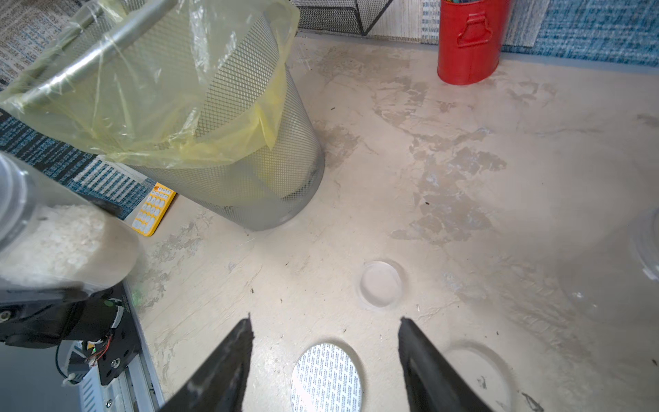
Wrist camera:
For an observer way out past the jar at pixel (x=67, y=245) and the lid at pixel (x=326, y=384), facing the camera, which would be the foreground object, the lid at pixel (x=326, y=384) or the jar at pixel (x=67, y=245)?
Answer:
the lid
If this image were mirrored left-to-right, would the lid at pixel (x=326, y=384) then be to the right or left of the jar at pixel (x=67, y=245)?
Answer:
left
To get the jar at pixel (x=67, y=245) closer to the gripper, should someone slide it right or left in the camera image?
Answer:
right
